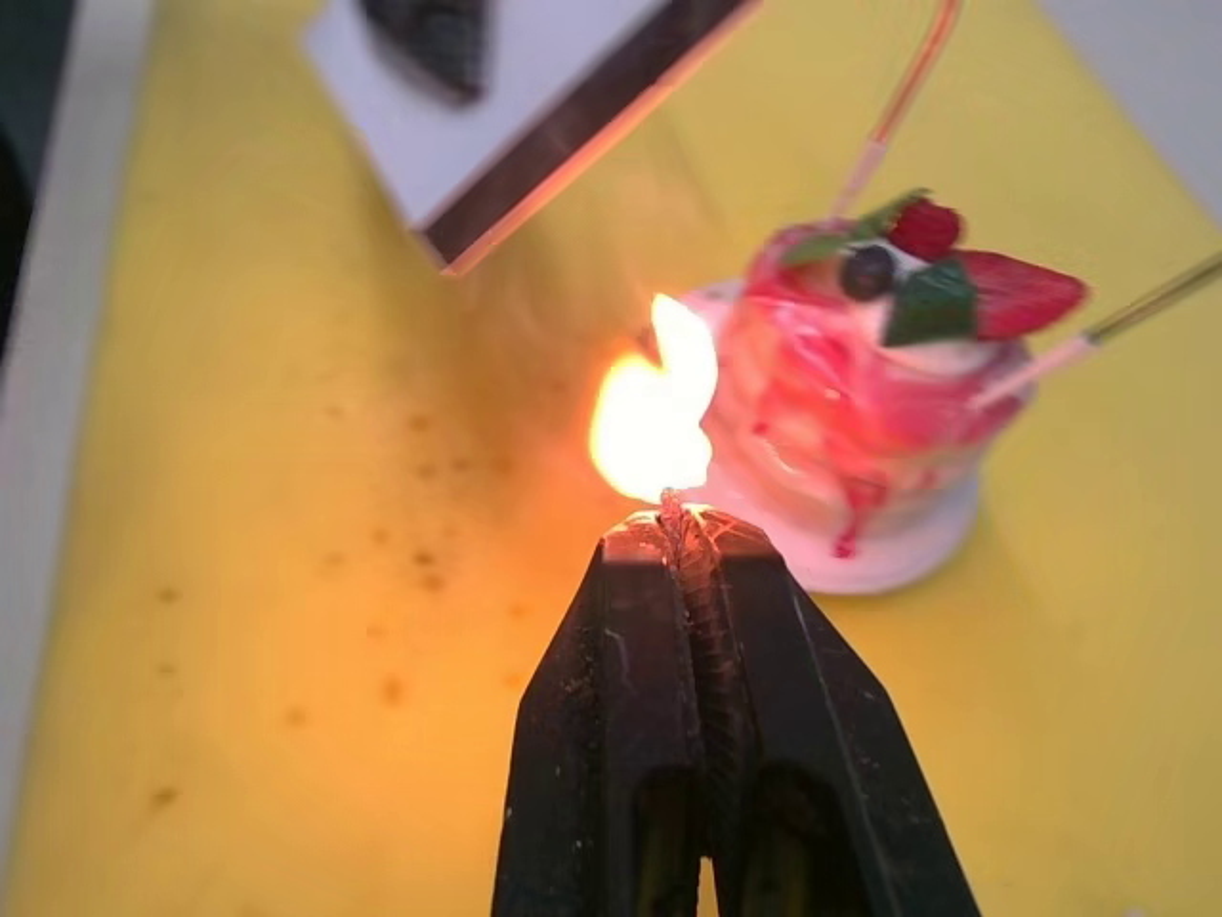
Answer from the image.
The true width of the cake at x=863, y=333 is 3.1 in.
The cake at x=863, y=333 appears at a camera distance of 7.7 in.
